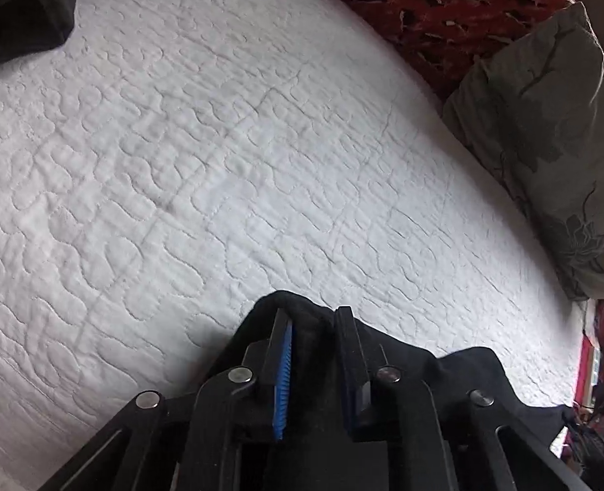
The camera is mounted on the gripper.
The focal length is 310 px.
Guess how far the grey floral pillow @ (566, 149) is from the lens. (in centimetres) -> ~28.7 cm
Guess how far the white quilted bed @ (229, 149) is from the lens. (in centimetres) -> ~18.0 cm
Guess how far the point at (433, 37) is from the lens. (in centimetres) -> ~34.7 cm
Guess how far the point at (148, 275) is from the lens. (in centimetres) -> ~13.6 cm
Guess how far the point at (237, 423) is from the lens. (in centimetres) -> ~6.2 cm
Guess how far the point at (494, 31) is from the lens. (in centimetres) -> ~28.8 cm
